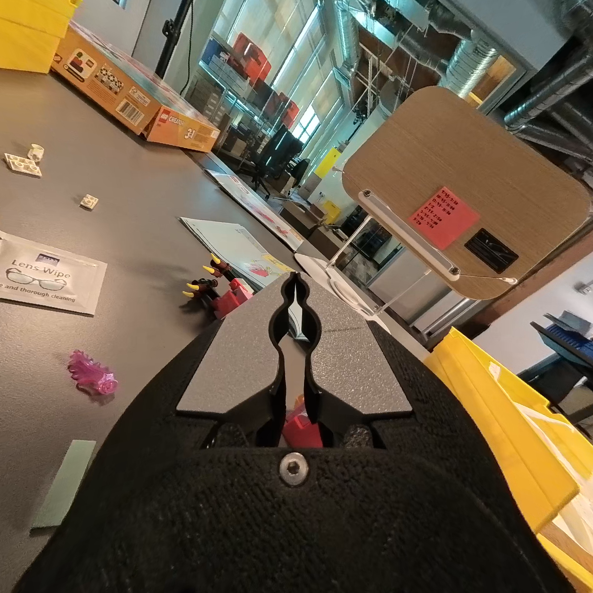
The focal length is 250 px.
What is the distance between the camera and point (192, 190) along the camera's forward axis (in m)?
0.387

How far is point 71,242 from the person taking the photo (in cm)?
17.4

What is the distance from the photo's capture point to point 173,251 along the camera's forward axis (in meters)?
0.242

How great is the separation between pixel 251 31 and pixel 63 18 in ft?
15.801

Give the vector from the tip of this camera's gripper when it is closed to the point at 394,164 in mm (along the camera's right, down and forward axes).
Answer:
(171, -217, 280)

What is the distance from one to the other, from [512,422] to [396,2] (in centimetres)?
435.8

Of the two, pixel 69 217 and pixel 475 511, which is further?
pixel 69 217

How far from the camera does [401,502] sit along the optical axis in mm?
45

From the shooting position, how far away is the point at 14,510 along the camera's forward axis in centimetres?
8.3

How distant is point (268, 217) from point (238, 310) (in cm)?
47.6

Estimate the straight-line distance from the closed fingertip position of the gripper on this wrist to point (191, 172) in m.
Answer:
0.399

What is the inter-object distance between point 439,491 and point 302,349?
22.1 cm

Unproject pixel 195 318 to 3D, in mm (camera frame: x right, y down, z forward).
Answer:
(-81, 18, 198)

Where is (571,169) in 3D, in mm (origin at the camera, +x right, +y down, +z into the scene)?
(3262, -1513, 2954)

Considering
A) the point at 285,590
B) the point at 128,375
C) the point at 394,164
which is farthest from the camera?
the point at 394,164

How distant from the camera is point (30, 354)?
11.5 centimetres

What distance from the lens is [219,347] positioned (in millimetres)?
85

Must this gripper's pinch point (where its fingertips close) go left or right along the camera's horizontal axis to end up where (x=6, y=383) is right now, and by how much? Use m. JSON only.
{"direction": "left", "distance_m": 0.120}

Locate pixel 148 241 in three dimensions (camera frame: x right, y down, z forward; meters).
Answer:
(-0.136, -0.050, 0.228)

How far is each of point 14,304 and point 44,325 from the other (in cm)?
1.7

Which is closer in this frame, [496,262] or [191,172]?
[496,262]

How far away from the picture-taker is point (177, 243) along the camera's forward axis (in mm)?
257

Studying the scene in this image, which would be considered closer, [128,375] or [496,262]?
[128,375]

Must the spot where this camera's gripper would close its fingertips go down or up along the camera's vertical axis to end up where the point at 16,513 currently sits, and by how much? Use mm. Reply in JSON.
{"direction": "down", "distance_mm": 86}

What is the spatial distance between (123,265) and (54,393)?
10.5 cm

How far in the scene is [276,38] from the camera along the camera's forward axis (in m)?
4.058

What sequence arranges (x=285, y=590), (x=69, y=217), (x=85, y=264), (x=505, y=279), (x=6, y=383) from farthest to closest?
(x=505, y=279) → (x=69, y=217) → (x=85, y=264) → (x=6, y=383) → (x=285, y=590)
